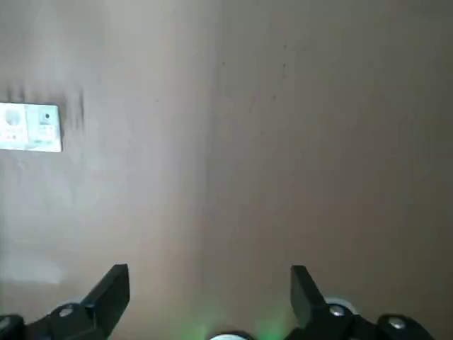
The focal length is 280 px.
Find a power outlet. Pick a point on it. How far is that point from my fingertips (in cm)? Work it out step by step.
Where the fingertips would meet: pixel (212, 267), depth: about 15.6 cm
Power outlet: pixel (30, 127), depth: about 58.0 cm
Forward = object depth - fingertip depth = 58.0 - 15.6 = 42.4 cm
Right of the fingertips: about -41.1 cm
Down from the fingertips: about -14.7 cm
Total distance = sqrt(forward^2 + right^2 + down^2) = sqrt(42.4^2 + (-41.1)^2 + (-14.7)^2) = 60.9 cm
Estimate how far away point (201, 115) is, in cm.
56.4
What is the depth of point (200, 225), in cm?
61.8
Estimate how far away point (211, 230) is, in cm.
61.9
